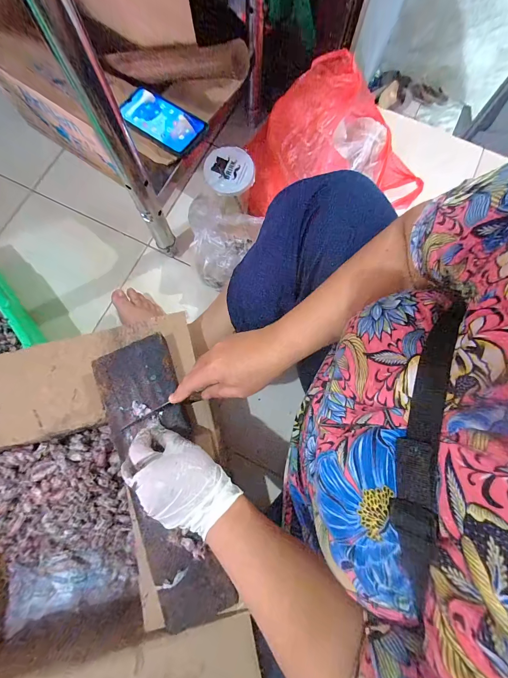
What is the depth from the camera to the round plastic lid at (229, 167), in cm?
51.1
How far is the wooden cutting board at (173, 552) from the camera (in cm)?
37.3
